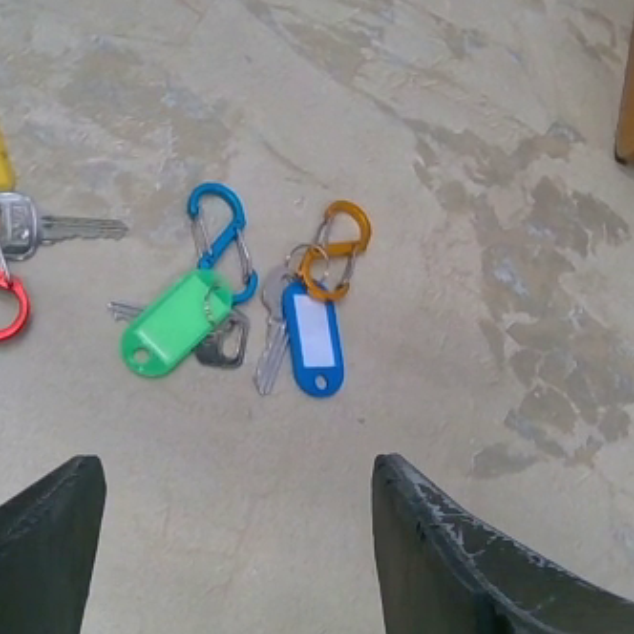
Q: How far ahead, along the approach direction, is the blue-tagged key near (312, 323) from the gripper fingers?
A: roughly 0.124 m
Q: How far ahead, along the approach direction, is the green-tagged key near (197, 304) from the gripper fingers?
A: roughly 0.116 m
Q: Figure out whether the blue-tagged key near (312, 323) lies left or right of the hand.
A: right
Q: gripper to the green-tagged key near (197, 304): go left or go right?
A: left
